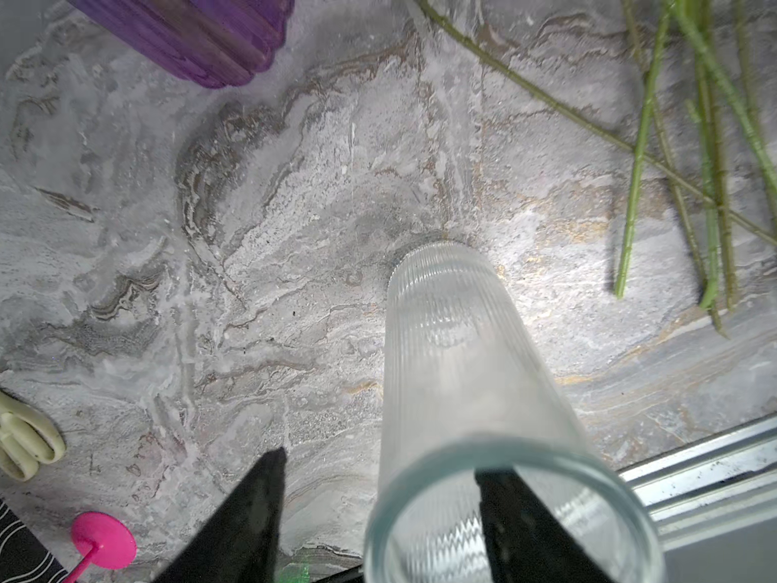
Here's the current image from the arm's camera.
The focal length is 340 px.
**Along the tool's pointing axis, how far past the tip is the thin green stem near (753, 112) (inches)? Return JSON.**
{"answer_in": 6.7}

**Looking at the wrist camera feed, what's the up/down separation between the purple vase and the gripper's pointing line (inches)? Return JSON. Positive means up.**
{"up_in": 4.6}

**Which way should I jog the tool to line it up with the thin green stem near (753, 112), left or right? Return JSON.**
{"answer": "right"}

**How far above or below the gripper's pointing line does the thin green stem near (753, 112) sit in the in-hand camera (inches)? Return JSON. Positive means up.**
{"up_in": 3.2}

**How far forward until the jaws are level with the purple vase (inches)? Return JSON.**
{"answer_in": 6.5}

